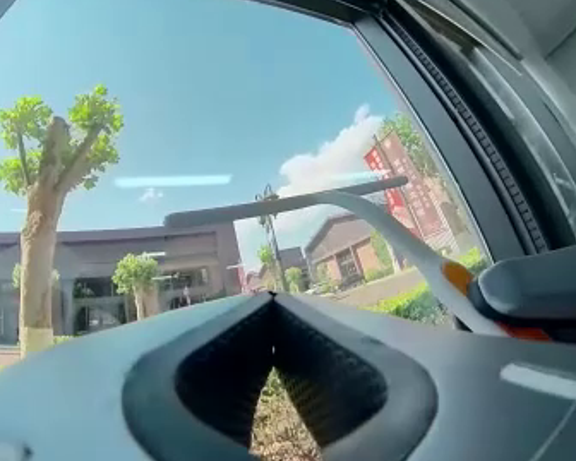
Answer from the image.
Estimate the distance between the camera and the spot at (393, 225). A rough figure will do.
0.14 m

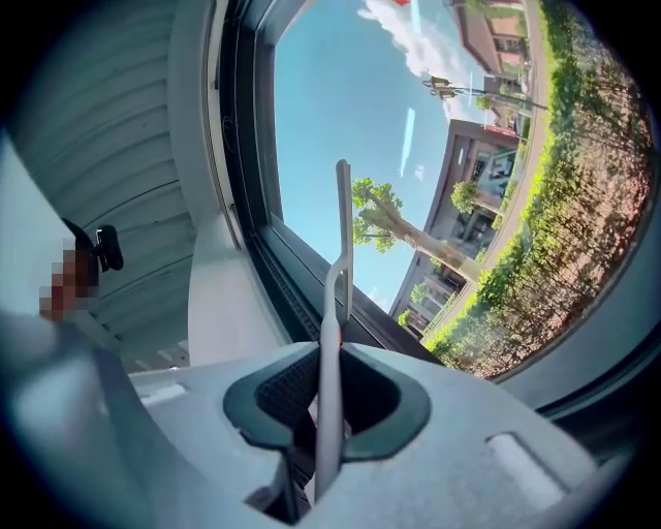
Estimate the distance between the camera and the spot at (331, 330). A rough figure will do.
0.11 m

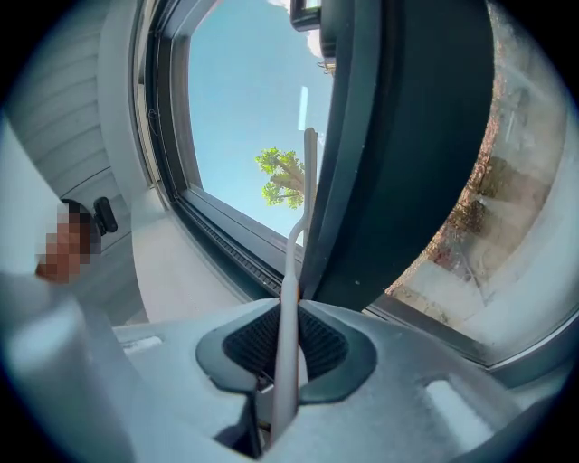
Estimate the distance between the camera and the spot at (288, 331). A rough figure will do.
0.09 m

